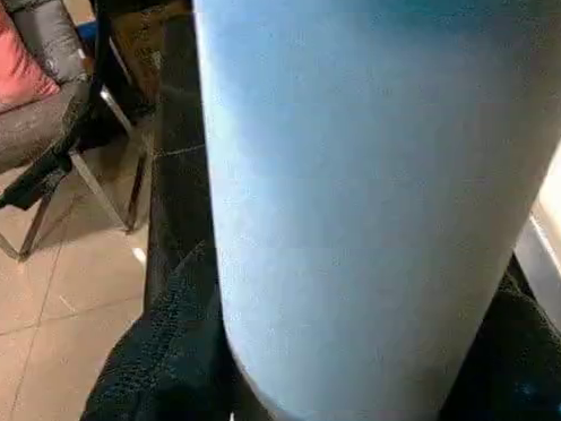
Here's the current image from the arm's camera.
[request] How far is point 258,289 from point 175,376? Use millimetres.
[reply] 18
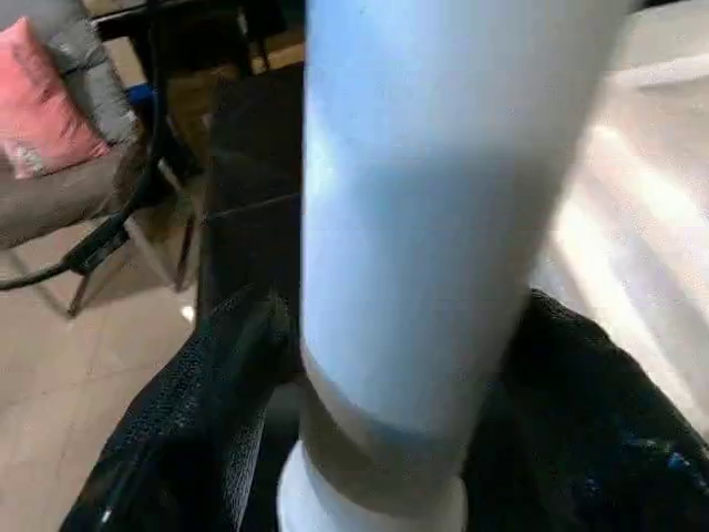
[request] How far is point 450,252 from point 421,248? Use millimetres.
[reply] 4
